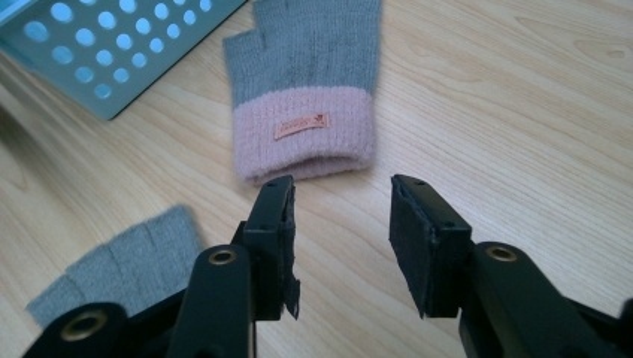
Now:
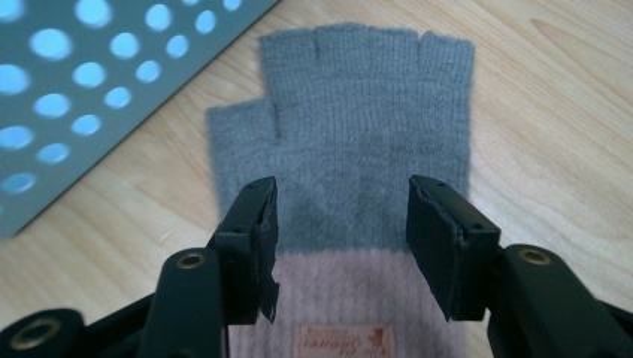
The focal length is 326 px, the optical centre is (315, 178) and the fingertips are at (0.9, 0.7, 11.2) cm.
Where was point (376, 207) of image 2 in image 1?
[321, 71]
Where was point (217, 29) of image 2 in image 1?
out of view
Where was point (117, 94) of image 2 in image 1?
[172, 29]
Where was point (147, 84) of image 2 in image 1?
[189, 25]
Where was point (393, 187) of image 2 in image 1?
[331, 61]
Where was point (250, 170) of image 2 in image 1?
[249, 65]
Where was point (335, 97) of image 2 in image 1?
[297, 23]
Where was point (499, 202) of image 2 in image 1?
[401, 71]
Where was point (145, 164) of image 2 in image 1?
[187, 77]
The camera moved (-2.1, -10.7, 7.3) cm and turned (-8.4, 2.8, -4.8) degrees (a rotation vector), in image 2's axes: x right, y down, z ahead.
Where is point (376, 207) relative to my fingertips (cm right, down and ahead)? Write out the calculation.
In image 1: (321, 71)
Lens distortion: small
With the camera's turn undone = (321, 71) rotated by (8.4, -2.8, 4.8) degrees = (317, 15)
Shift in y = 15 - 207 = -192 px
Pixels from centre = 15 - 178 = -163 px
Depth = (focal length · move down - pixels from centre · move ahead) / shift = (326 · (-10.7) - (-163) · 7.3) / (-192) = (-3488.2 - (-1189.9)) / (-192) = -2298.3 / (-192) = 12.0 cm
Right of the camera = (x - centre x) · depth / focal length = (376 - 315) · 12.0 / 326 = 2.2 cm
Down from the camera = (y - centre y) · depth / focal length = (207 - 178) · 12.0 / 326 = 1.1 cm
From the fingertips = (right, down, depth) - fingertips = (2.2, 1.1, 12.0) - (0.9, 0.7, 11.2) = (1.3, 0.4, 0.8) cm
Between the fingers? maybe
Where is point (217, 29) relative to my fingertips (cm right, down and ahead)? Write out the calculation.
In image 1: out of view, so can't triangulate
Depth ≈ 13.6 cm
Right of the camera = (x - centre x) · depth / focal length = (217 - 315) · 13.6 / 326 = -4.1 cm
Down from the camera = (y - centre y) · depth / focal length = (29 - 178) · 13.6 / 326 = -6.2 cm
From the fingertips = (right, down, depth) - fingertips = (-4.1, -6.2, 13.6) - (0.9, 0.7, 11.2) = (-5.0, -6.9, 2.4) cm
Between the fingers? no
